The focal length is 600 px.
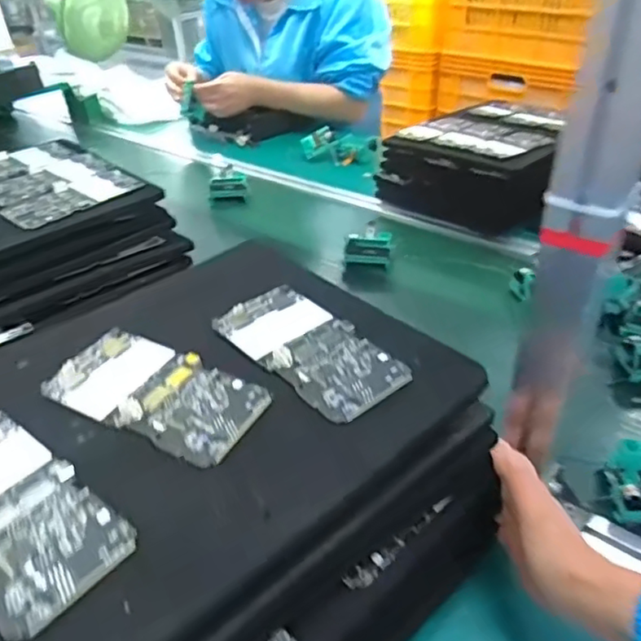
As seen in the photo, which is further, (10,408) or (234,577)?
(10,408)

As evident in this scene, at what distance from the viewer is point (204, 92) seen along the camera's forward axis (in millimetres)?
1318

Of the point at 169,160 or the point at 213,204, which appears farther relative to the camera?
the point at 169,160

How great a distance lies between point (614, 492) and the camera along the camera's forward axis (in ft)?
1.740

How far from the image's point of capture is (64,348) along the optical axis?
39.9 cm

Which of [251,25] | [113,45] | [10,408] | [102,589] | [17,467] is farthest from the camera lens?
[113,45]

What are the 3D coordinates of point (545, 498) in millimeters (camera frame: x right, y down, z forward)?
(146, 116, 386)

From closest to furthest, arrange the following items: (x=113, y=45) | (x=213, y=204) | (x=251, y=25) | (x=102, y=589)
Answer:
(x=102, y=589) → (x=213, y=204) → (x=251, y=25) → (x=113, y=45)

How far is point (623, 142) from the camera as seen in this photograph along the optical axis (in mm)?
338

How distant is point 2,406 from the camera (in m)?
0.347

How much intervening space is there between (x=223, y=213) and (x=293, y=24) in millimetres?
513

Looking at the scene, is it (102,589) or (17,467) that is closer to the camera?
(102,589)

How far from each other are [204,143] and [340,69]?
354mm

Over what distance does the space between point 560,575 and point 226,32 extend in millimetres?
1414

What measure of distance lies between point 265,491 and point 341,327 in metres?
0.136

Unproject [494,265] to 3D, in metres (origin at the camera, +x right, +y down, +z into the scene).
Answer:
(0.233, -0.073, 0.813)

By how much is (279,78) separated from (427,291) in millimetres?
801

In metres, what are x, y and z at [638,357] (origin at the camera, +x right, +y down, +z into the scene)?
(0.344, 0.041, 0.652)

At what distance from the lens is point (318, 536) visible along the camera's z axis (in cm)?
29.4

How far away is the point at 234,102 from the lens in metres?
1.328

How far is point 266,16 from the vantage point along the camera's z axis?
1.382 meters

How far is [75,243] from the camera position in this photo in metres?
0.600

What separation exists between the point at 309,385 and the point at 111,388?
0.392 feet
